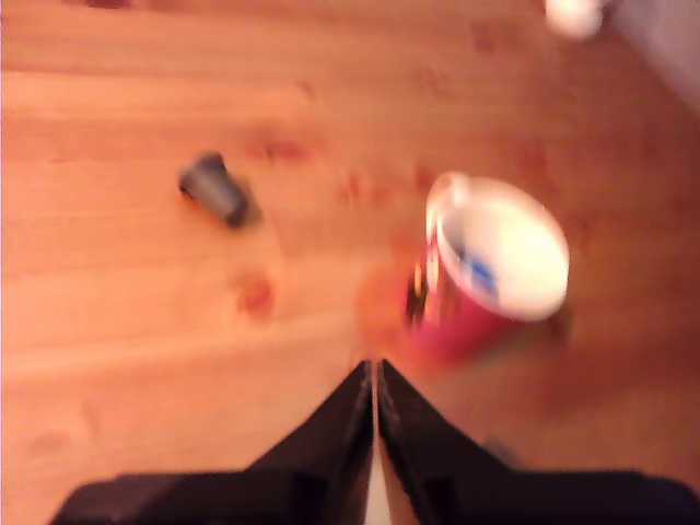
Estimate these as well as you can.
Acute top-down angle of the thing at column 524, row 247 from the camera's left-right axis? 72 deg
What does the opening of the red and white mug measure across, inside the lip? 7.6 centimetres
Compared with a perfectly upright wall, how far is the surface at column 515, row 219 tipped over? 12 deg
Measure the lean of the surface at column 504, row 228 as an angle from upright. 10 deg
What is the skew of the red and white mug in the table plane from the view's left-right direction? 69 deg
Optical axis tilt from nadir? 38 deg
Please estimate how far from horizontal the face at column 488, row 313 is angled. 87 deg
